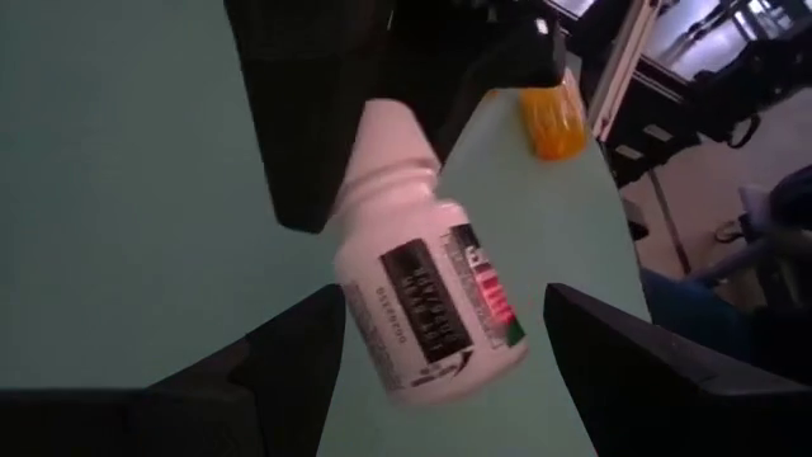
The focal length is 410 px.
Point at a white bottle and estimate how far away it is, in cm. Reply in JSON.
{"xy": [433, 311], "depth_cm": 8.9}
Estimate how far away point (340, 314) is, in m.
0.099
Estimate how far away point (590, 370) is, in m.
0.084
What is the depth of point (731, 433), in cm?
5.2
